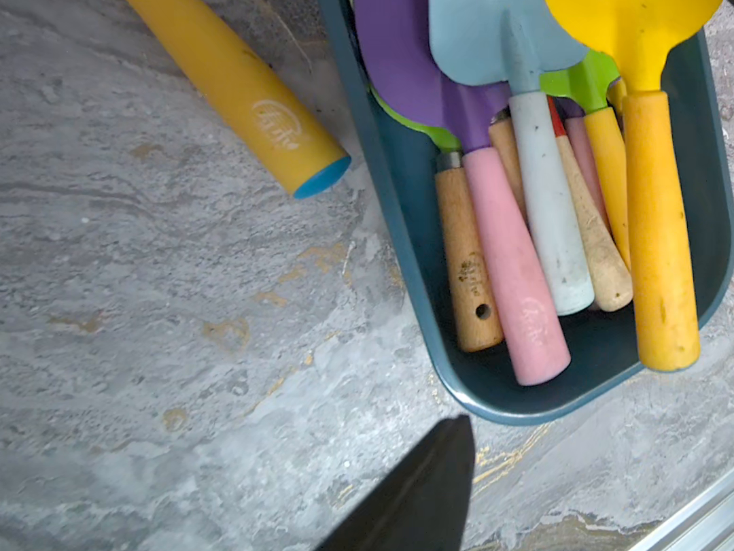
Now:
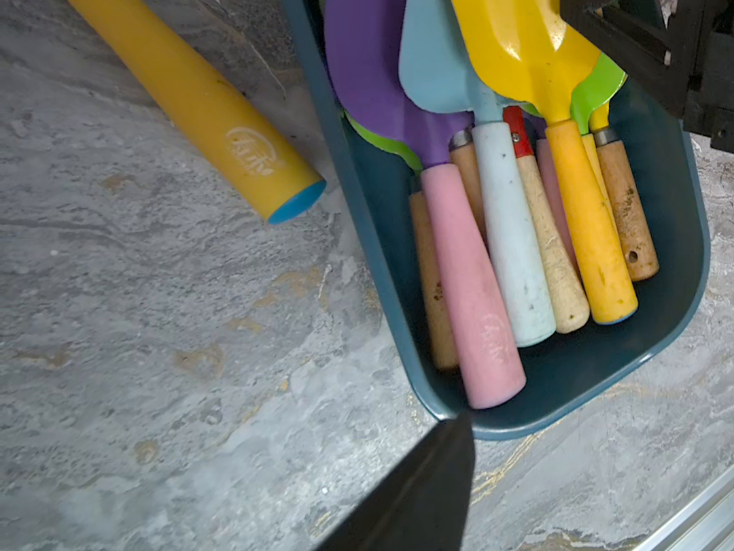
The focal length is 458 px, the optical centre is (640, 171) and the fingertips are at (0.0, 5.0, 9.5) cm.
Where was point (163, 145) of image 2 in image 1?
[190, 115]
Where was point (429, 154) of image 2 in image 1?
[466, 127]
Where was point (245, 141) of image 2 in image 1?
[271, 114]
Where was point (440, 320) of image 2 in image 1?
[465, 301]
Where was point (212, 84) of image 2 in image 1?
[238, 53]
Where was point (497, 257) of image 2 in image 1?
[535, 233]
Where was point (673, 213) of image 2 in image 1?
[703, 198]
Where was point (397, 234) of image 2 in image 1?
[422, 212]
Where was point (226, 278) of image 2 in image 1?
[252, 251]
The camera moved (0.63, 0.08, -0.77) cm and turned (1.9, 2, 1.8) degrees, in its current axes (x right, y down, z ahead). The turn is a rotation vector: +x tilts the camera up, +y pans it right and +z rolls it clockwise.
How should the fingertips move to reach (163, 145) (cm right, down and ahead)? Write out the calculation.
In image 1: (190, 115)
Lens distortion: small
Without the rotation = (190, 115) rotated by (-1.9, -2, -1.8) degrees = (158, 143)
Parallax in x = 158 - 163 = -5 px, too small to triangulate
Depth ≈ 18.5 cm
Right of the camera = (x - centre x) * depth / focal length = (163 - 640) * 18.5 / 458 = -19.3 cm
Down from the camera = (y - centre y) * depth / focal length = (145 - 171) * 18.5 / 458 = -1.1 cm
Offset = (right, down, depth) - fingertips = (-19.3, -1.1, 18.5) - (0.0, 5.0, 9.5) = (-19.3, -6.1, 9.0) cm
Is that point where the fingertips would close? no
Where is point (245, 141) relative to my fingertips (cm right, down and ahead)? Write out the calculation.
In image 1: (271, 114)
Lens distortion: small
Without the rotation = (271, 114) rotated by (-1.9, -2, -1.8) degrees = (244, 140)
Parallax in x = 244 - 245 = -1 px, too small to triangulate
Depth ≈ 17.5 cm
Right of the camera = (x - centre x) * depth / focal length = (245 - 640) * 17.5 / 458 = -15.1 cm
Down from the camera = (y - centre y) * depth / focal length = (141 - 171) * 17.5 / 458 = -1.1 cm
Offset = (right, down, depth) - fingertips = (-15.1, -1.1, 17.5) - (0.0, 5.0, 9.5) = (-15.1, -6.1, 8.0) cm
Is that point where the fingertips would close? no
